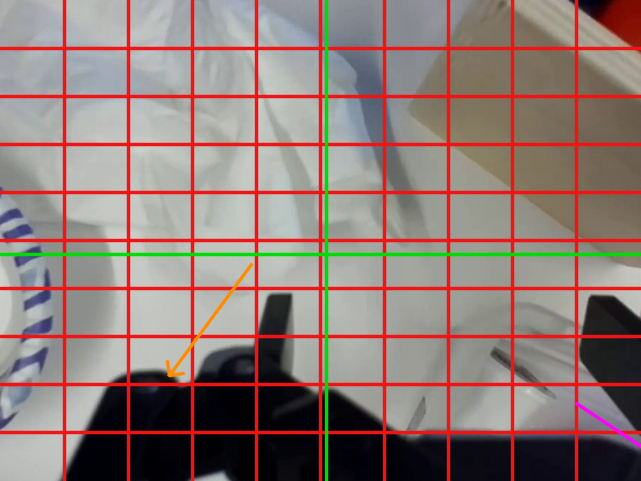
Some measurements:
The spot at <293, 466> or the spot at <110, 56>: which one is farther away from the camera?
the spot at <110, 56>
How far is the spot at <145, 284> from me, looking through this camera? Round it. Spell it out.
eleven inches
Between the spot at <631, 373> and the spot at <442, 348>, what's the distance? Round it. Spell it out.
six inches
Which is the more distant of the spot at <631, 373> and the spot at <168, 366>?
the spot at <168, 366>
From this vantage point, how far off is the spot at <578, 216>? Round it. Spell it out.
ten inches
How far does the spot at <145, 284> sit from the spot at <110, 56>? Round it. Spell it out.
five inches
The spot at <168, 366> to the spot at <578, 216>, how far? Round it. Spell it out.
nine inches
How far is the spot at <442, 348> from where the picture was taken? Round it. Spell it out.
eleven inches
